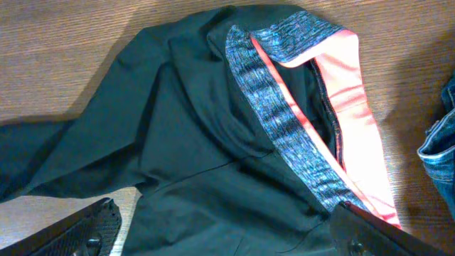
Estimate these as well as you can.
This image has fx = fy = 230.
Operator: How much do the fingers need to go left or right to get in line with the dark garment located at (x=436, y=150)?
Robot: About 0.212 m to the right.
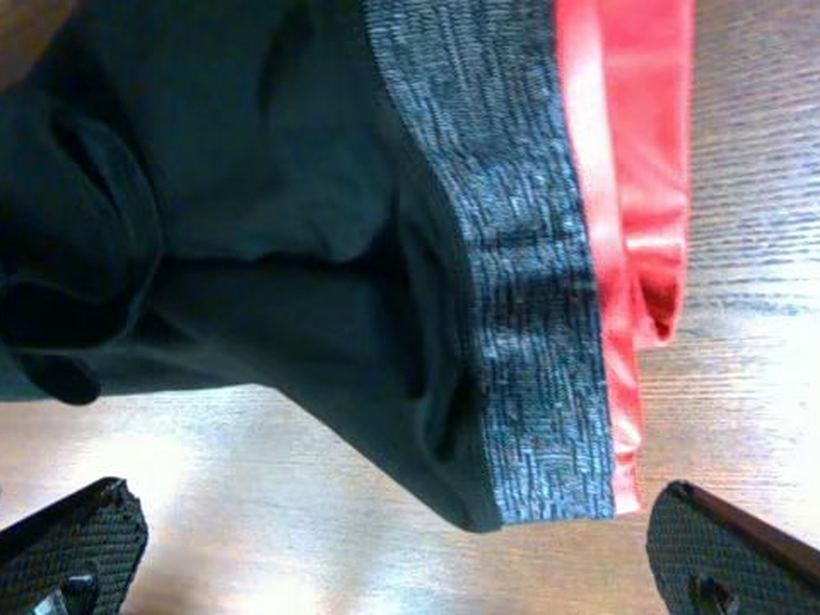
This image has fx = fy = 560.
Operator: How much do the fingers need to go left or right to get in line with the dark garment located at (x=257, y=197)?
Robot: About 0.045 m to the left.
